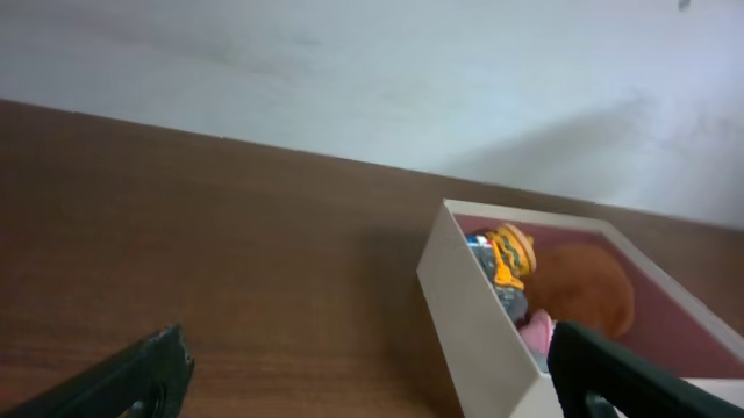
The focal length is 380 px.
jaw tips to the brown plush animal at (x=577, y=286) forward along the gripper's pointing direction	20.0 centimetres.
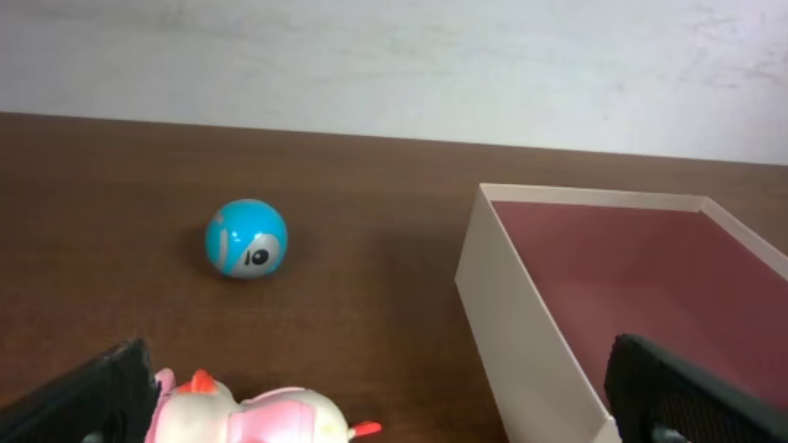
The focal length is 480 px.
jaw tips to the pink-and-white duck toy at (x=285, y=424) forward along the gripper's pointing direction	7.3 centimetres.
